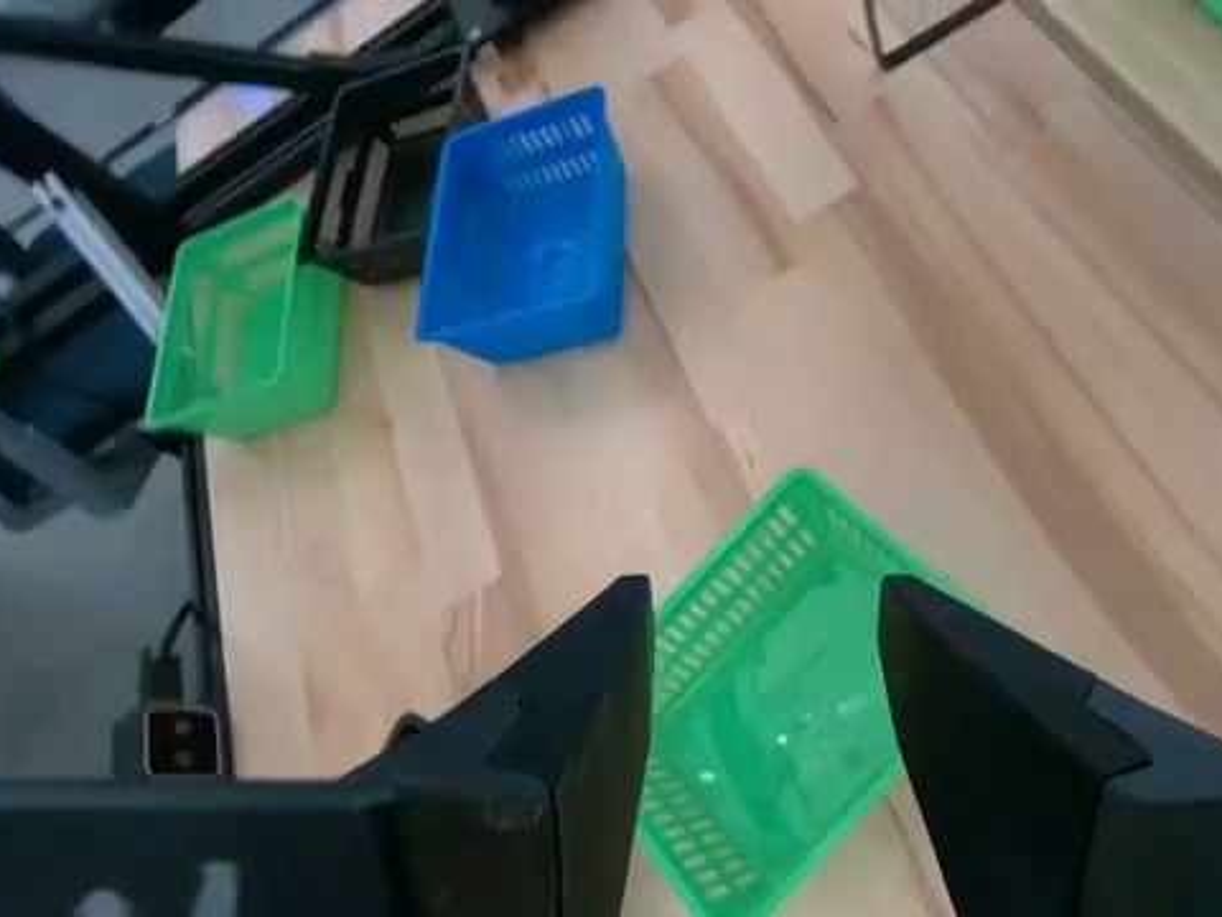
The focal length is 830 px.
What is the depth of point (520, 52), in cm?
62.4
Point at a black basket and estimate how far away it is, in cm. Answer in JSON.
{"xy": [403, 110], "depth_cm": 62.4}
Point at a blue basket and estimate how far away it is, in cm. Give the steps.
Pixel: (528, 233)
Opposite edges: (517, 359), (527, 109)
Apparent size = sqrt((527 - 517)**2 + (359 - 109)**2) = 250 px
Real size ~ 15.7 cm
Depth = focal length * real size / apparent size = 830 * 15.7 / 250 = 52.1 cm
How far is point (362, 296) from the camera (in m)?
0.58
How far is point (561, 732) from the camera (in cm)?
6.5
